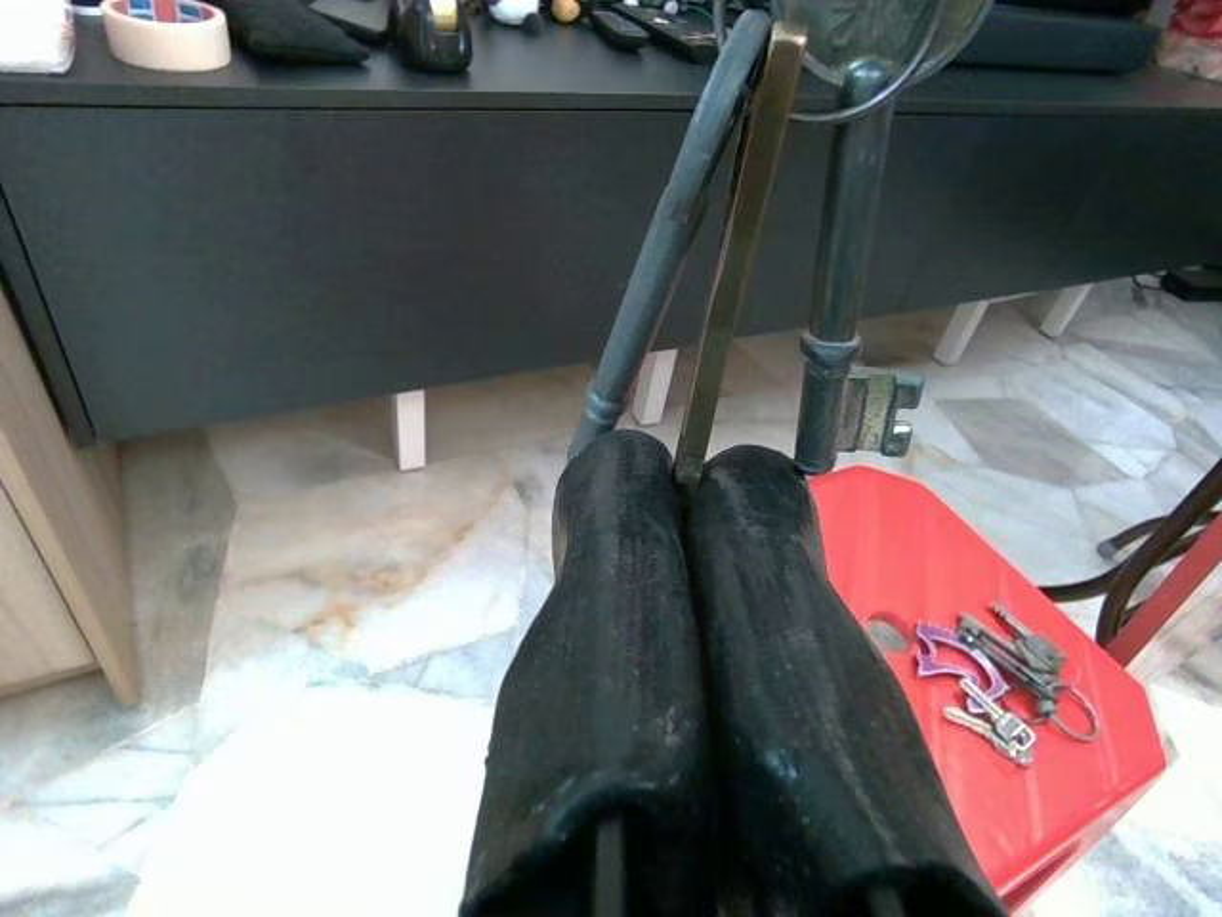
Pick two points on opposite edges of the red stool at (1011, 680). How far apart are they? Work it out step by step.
Real size ≈ 25.5 cm
Edge pixels: (906, 477), (1092, 835)
Apparent size = √((1092 − 906)² + (835 − 477)²) = 403 px
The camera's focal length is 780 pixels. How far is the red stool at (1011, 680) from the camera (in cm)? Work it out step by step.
Distance = focal length × real size ÷ apparent size = 780 × 25.5 ÷ 403 = 49.4 cm
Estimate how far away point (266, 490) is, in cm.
102.0
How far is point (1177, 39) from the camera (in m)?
1.48
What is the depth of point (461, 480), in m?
1.09
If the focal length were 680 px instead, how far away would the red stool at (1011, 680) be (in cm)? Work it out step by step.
Distance = focal length × real size ÷ apparent size = 680 × 25.5 ÷ 403 = 43.0 cm
